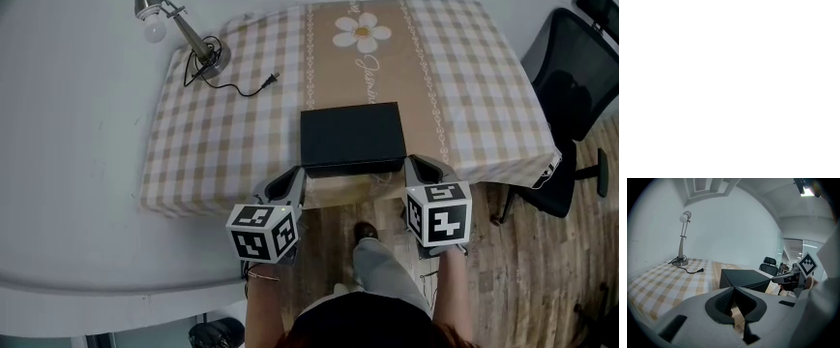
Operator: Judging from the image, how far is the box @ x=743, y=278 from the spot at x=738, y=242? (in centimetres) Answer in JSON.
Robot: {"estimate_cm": 68.9}
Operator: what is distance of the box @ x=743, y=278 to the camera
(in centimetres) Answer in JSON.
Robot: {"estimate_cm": 16.2}
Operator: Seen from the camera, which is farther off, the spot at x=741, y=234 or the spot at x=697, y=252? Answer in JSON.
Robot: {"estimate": "spot at x=741, y=234"}
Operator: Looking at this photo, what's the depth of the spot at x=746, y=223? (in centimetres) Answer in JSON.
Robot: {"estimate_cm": 71.4}
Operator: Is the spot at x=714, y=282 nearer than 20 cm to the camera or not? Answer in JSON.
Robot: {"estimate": false}
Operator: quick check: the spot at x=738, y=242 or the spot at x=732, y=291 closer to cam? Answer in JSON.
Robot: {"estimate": "spot at x=732, y=291"}
